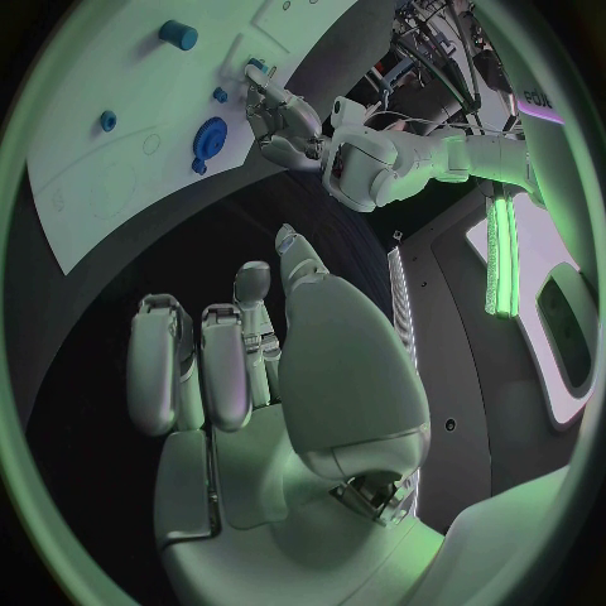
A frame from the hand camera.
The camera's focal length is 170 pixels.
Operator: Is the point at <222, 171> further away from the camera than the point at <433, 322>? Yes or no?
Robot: no
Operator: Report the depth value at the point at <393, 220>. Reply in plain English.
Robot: 2.59 meters.
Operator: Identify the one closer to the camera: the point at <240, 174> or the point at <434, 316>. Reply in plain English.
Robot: The point at <240, 174>, I think.
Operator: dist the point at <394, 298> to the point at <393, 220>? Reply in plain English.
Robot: About 1.30 meters.
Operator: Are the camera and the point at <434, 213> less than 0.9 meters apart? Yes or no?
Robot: no
